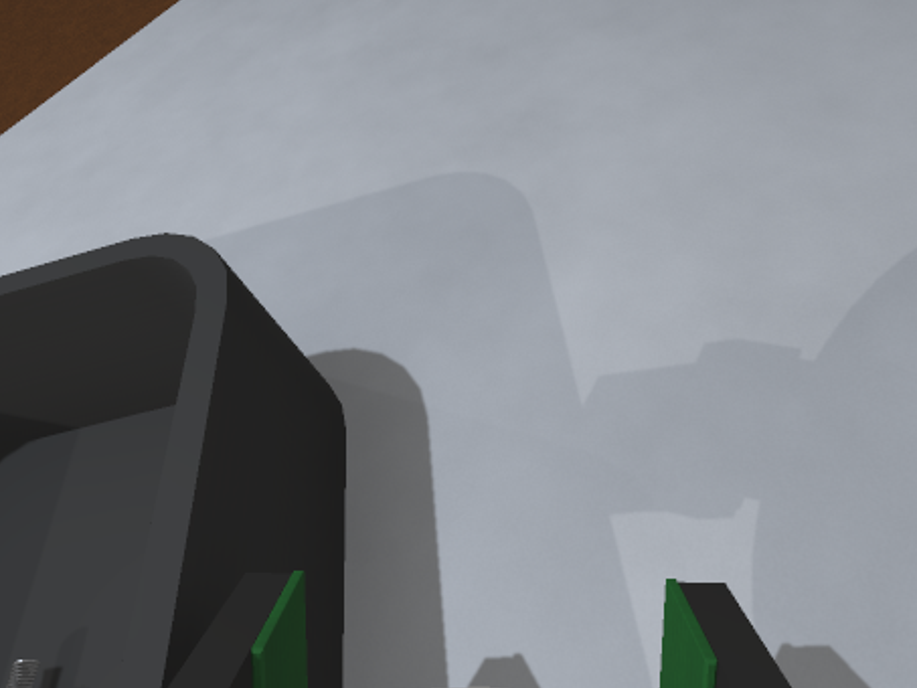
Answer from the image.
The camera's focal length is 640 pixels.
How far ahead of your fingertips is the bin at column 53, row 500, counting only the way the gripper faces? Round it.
about 9 centimetres
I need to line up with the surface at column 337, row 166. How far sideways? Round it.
left by 7 centimetres
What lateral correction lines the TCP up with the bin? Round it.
left by 14 centimetres
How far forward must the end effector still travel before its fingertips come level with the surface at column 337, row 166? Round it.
about 18 centimetres
